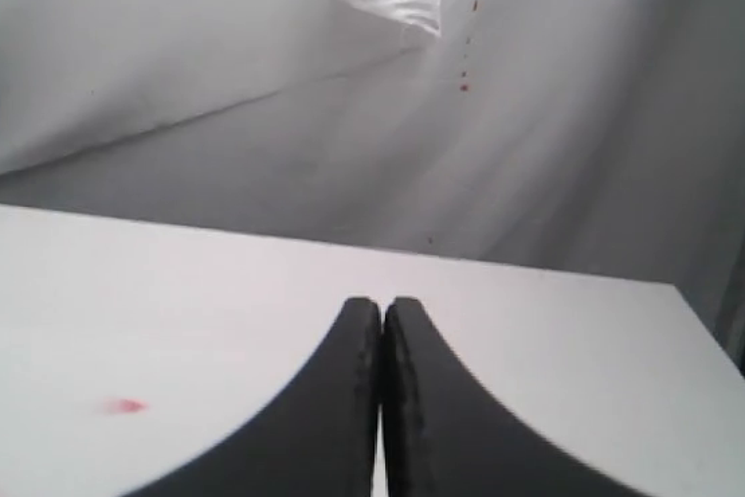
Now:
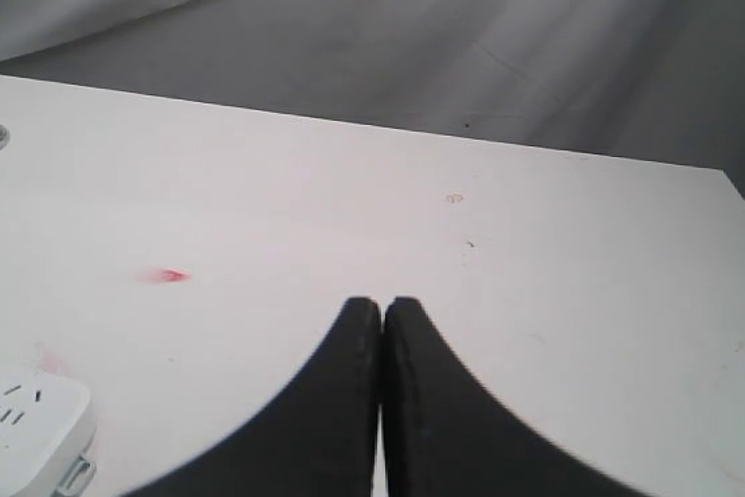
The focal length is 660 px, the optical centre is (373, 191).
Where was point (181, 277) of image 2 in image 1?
[138, 407]
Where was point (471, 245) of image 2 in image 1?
hidden
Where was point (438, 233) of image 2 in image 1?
hidden
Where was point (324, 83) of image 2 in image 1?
[289, 204]
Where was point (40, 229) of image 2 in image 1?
out of view
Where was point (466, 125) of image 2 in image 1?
[428, 243]
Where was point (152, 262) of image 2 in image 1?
[113, 390]
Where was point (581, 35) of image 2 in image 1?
[533, 158]
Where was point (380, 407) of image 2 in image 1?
on the gripper
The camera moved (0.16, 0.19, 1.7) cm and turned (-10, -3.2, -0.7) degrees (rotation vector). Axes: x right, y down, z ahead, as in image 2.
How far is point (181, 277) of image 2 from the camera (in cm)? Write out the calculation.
In image 1: (138, 407)
Lens distortion: small
With the camera's turn undone = (138, 407) rotated by (10, 3.2, 0.7) degrees = (185, 280)
Shift in x = 185 − 181 = 4 px, too small to triangulate
Depth by eye ≈ 45.4 cm
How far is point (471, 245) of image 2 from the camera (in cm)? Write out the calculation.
In image 1: hidden, so can't triangulate
Depth by eye ≈ 52.1 cm
